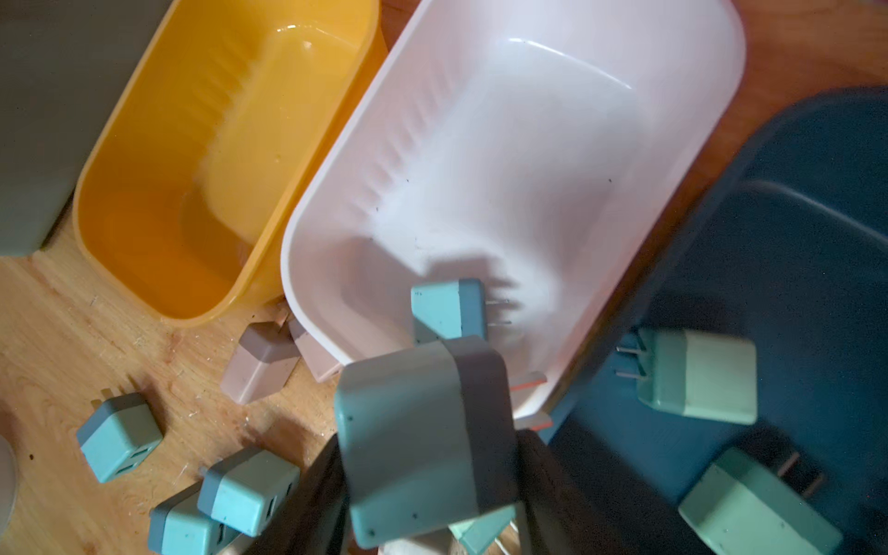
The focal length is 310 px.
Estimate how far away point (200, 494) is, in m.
0.200
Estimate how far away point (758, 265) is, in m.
0.180
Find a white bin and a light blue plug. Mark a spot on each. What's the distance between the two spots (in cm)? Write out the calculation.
White bin: pixel (529, 144), depth ~ 21.9 cm
Light blue plug: pixel (423, 442), depth ~ 7.7 cm
Gap across the image ~ 14.1 cm
Depth gap = 21.9 - 7.7 = 14.2 cm
Total distance = sqrt(gap across the image**2 + depth gap**2) = sqrt(14.1**2 + 14.2**2) = 20.0 cm
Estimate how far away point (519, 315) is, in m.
0.205
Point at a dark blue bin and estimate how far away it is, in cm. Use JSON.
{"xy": [793, 239], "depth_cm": 17.8}
